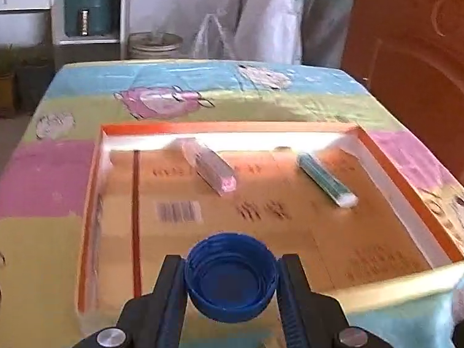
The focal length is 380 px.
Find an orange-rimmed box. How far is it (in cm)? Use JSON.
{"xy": [378, 253], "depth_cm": 31.0}
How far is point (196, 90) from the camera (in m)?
0.549
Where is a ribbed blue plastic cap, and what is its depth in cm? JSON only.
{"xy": [232, 272], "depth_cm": 12.0}
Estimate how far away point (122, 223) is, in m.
0.299
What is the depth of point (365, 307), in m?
0.256
